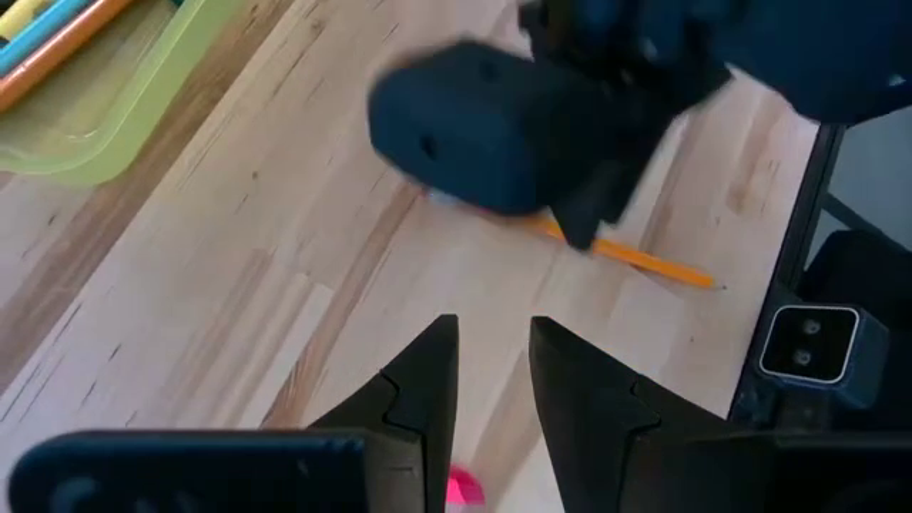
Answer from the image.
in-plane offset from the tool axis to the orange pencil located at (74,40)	left by 167mm, up by 76mm
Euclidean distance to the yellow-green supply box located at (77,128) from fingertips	200mm
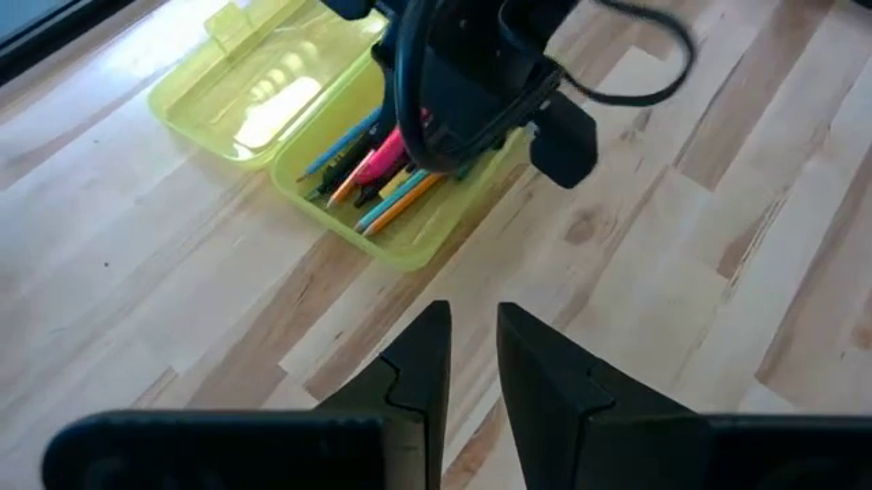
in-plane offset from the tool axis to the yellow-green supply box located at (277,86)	left by 156mm, up by 58mm
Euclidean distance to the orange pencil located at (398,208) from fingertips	241mm
